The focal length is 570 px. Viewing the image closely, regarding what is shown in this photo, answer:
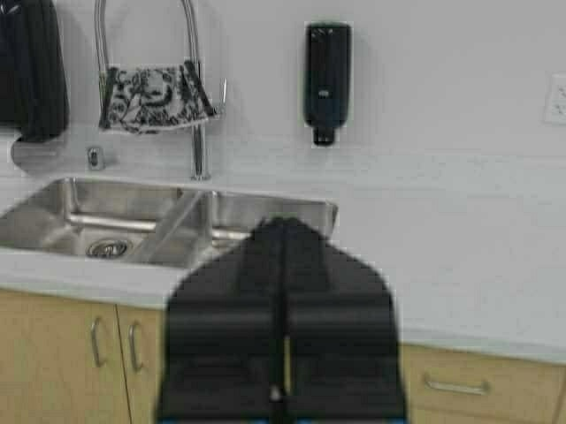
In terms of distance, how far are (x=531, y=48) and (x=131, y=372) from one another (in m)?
1.05

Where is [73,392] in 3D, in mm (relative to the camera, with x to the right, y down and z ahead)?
(-453, 373, 1096)

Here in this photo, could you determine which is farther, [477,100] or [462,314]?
[477,100]

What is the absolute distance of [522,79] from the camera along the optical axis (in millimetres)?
1247

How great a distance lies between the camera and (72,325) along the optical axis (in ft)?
3.36

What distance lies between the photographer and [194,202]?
1.31 metres

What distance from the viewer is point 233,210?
1.35m

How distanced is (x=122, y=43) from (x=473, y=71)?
824mm

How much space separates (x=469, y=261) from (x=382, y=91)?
461 millimetres

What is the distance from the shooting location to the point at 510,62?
1239 mm

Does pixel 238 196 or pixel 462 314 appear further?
pixel 238 196

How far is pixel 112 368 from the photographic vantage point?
1.05 meters

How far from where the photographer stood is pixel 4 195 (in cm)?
127.8

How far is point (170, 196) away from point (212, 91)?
0.896 ft

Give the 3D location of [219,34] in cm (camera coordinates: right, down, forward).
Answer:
(-20.5, -38.6, 131.7)

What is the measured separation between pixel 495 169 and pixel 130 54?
2.989ft

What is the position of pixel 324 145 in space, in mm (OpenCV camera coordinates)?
(36, -125, 1301)

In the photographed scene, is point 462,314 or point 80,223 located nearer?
point 462,314

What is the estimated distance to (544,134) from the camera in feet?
4.21

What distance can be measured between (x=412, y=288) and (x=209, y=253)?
0.54m

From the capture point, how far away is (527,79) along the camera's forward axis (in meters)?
1.25
